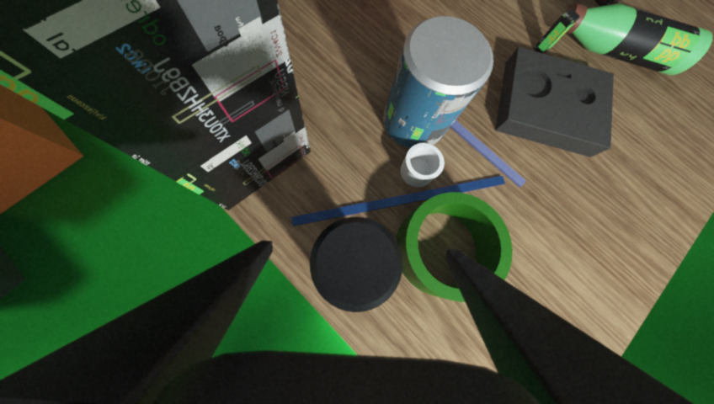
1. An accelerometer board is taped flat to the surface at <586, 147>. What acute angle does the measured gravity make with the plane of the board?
About 0°.
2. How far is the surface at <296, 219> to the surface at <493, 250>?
About 19.4 cm.
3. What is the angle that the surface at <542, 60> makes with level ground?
About 0°.
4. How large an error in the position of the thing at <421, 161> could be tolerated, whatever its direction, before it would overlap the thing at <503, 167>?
About 5.2 cm.
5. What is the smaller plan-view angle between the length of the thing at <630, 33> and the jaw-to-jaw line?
About 14°.
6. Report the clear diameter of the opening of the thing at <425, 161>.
About 3.1 cm.
